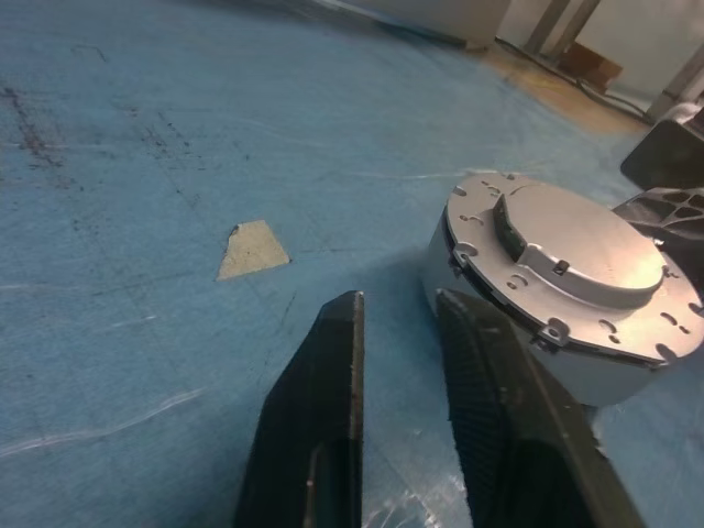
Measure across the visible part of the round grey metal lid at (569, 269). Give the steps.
True size: about 9.3 cm
Endpoints: (459, 185), (682, 354)
Size in the image = sqrt((682 - 459)^2 + (354 - 185)^2) = 280 px
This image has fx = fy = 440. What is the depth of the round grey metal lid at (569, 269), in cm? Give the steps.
Distance from the camera = focal length * true size / size in the image = 440 * 9.3 / 280 = 14.6 cm
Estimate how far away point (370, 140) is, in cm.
27.2
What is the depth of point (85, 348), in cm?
10.5
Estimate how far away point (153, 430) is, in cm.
9.7
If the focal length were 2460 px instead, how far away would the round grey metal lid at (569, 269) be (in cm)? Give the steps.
Distance from the camera = focal length * true size / size in the image = 2460 * 9.3 / 280 = 81.7 cm
